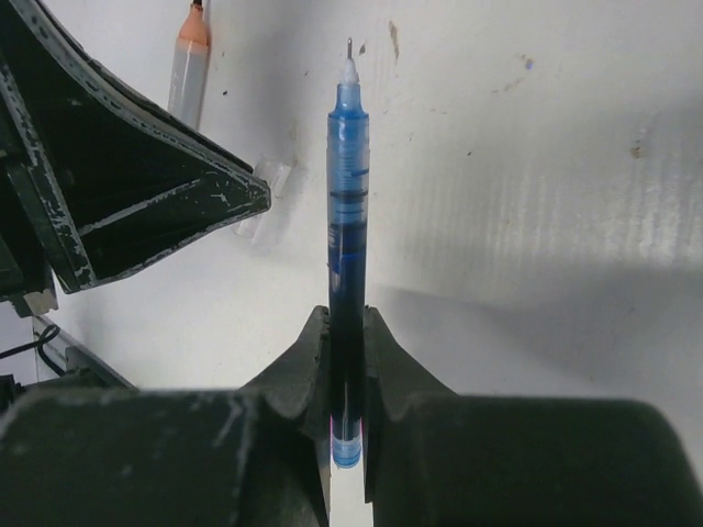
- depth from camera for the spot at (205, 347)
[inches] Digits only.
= 11.3
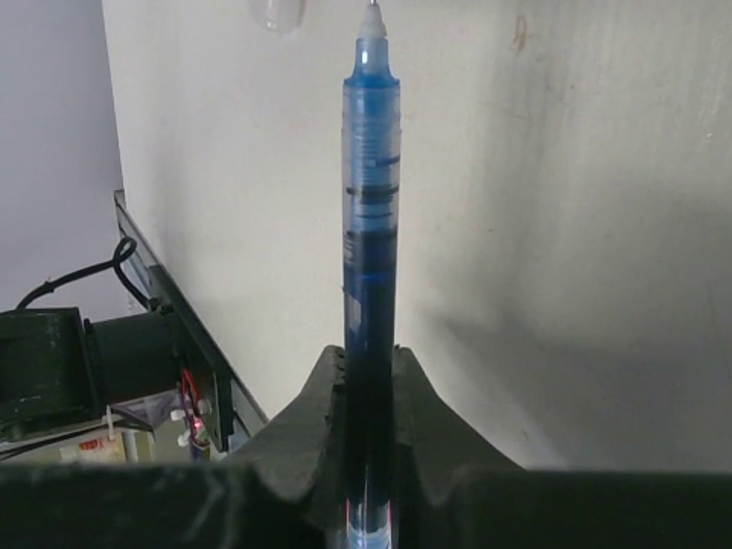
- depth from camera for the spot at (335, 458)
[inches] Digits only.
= 3.1
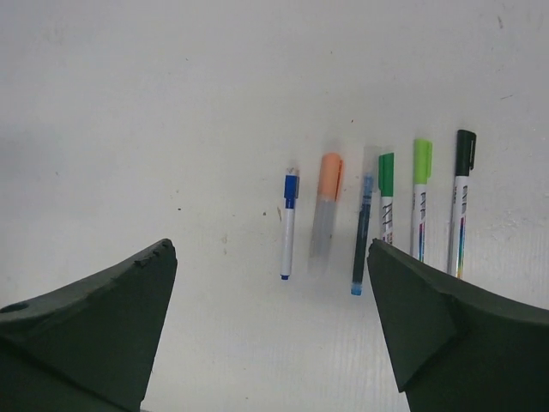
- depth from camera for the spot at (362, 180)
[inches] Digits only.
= 12.6
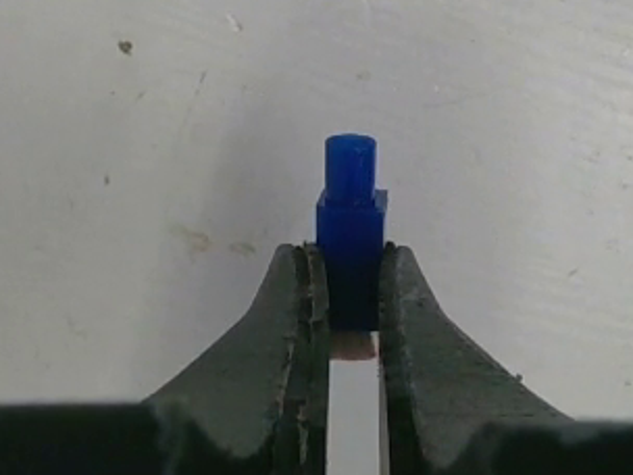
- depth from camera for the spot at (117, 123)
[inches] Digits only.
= 8.4
